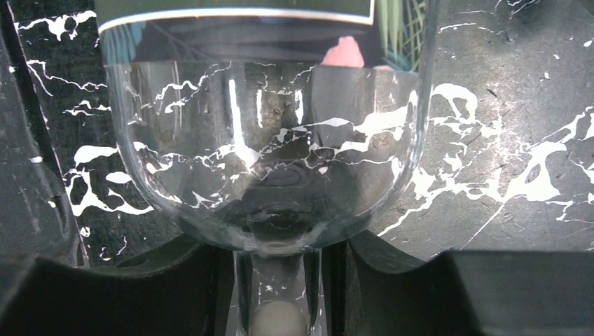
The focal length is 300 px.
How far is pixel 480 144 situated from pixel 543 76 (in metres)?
0.036

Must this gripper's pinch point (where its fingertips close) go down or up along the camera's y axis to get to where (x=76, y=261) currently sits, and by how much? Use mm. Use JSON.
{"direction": "down", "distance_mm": 37}

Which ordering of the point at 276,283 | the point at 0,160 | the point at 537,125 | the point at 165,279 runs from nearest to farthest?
the point at 165,279 → the point at 276,283 → the point at 537,125 → the point at 0,160

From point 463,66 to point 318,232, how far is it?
102mm

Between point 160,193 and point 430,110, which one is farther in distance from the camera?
point 430,110

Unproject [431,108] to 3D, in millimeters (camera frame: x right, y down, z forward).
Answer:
(60, -28, 136)

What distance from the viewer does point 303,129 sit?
0.221ft

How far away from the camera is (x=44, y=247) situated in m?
0.183

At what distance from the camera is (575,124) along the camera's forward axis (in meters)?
0.130

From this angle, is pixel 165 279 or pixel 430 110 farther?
pixel 430 110

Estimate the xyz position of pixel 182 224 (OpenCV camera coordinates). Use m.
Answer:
(-0.030, 0.014, 0.080)

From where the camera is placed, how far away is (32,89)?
0.519 ft

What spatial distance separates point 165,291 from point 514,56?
154 millimetres

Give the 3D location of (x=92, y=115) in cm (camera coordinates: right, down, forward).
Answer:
(-10.7, -2.9, 15.7)

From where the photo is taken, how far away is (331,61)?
0.204 feet

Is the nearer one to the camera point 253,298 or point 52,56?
point 253,298

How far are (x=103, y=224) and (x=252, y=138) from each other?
0.151 m

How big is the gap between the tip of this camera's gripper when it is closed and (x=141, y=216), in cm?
8.1

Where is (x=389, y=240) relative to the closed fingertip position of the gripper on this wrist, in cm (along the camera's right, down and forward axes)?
(5.4, 1.7, 0.4)

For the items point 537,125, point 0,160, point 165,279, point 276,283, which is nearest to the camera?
point 165,279

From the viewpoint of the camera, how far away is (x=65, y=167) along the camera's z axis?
0.545 feet

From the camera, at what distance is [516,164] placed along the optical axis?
0.450 feet

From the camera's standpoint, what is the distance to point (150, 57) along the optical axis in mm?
65

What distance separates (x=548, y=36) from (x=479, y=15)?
0.097 ft

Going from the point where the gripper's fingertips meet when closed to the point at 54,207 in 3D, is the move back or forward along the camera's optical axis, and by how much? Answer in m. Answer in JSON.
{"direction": "forward", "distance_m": 0.027}

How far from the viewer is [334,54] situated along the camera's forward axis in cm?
6.2

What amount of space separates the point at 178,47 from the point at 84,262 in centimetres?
17.9
